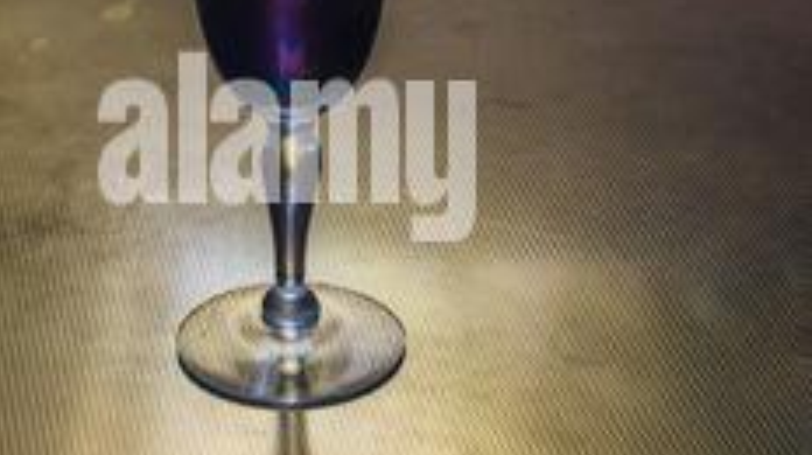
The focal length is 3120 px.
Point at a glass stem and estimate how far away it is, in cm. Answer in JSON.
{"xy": [292, 218], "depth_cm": 82.7}
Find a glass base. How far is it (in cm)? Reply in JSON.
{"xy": [292, 365], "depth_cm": 80.5}
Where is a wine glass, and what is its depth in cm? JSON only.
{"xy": [288, 33], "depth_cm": 78.8}
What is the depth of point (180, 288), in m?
0.851
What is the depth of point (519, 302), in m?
0.840
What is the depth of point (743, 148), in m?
0.930
